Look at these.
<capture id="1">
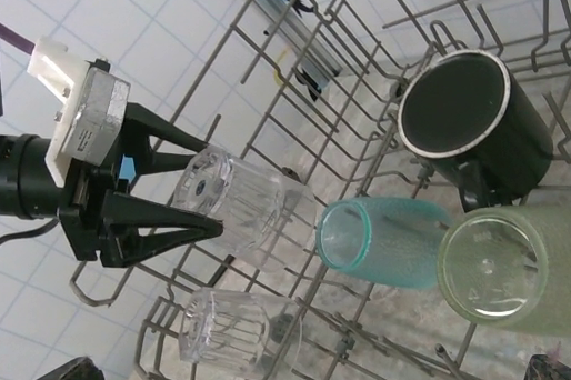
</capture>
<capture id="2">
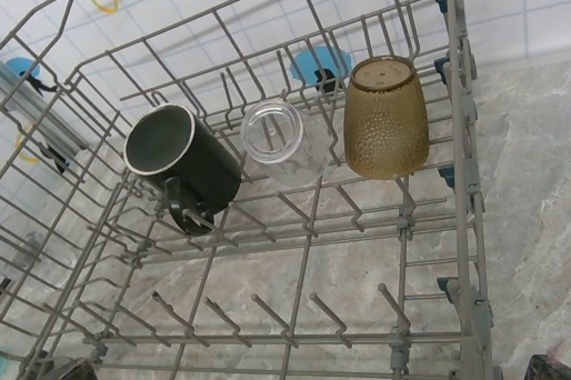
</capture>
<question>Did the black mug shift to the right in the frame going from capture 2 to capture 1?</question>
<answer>yes</answer>
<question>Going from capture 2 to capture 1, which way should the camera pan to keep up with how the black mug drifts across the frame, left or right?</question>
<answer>right</answer>
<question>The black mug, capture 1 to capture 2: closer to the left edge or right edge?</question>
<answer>left edge</answer>
